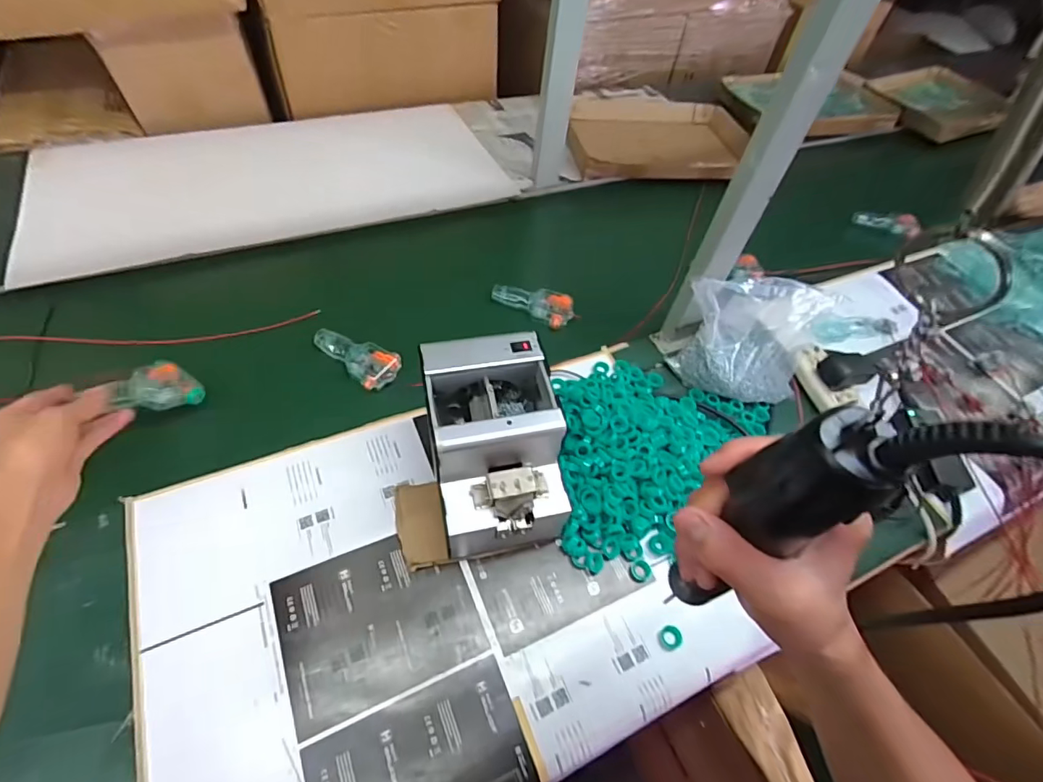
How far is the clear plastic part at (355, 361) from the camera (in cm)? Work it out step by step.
Edge pixels: (313, 340), (398, 374)
True size ≈ 12.4 cm
Size in pixels = √((398 − 313)² + (374 − 340)²) = 92 px
Focal length ≈ 490 px
Distance from the camera = focal length × true size ÷ size in pixels = 490 × 12.4 ÷ 92 = 66.0 cm
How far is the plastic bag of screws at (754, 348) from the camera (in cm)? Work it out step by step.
Edge pixels: (694, 300), (835, 300)
True size ≈ 19.1 cm
Size in pixels = 835 − 694 = 141 px
Distance from the camera = focal length × true size ÷ size in pixels = 490 × 19.1 ÷ 141 = 66.4 cm
